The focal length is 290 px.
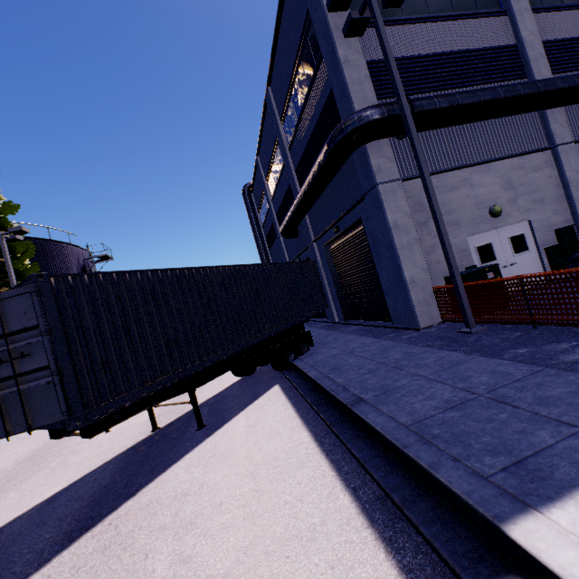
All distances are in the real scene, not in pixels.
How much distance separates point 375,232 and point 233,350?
21.6 feet

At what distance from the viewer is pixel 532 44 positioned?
38.0 ft

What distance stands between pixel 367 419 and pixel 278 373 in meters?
5.85

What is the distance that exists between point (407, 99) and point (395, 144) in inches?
64.0

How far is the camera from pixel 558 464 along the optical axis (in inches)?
102

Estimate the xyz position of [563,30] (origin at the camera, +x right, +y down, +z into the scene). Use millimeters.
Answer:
(11602, -10989, 12273)

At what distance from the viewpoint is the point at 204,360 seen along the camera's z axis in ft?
22.2

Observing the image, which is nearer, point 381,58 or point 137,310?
point 137,310

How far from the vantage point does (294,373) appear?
29.6 feet

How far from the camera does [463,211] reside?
1054cm

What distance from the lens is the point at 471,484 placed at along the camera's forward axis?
2.62 metres

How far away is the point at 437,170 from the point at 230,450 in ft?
35.0

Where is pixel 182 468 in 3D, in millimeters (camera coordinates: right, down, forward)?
(-1892, 3153, 5109)

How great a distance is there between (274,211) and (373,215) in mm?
16295

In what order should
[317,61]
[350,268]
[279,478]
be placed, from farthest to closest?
[350,268]
[317,61]
[279,478]

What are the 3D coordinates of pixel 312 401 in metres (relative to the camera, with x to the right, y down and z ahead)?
(0.50, 2.43, 6.29)

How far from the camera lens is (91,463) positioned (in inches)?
258

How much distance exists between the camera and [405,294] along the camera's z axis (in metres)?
9.80

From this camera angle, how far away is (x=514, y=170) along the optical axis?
11.1m

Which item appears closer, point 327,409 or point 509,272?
point 327,409

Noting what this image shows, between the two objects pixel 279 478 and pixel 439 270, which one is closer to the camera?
pixel 279 478

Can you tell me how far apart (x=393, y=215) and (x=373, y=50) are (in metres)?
6.15

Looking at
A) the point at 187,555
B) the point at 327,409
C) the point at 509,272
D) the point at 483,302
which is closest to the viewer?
the point at 187,555
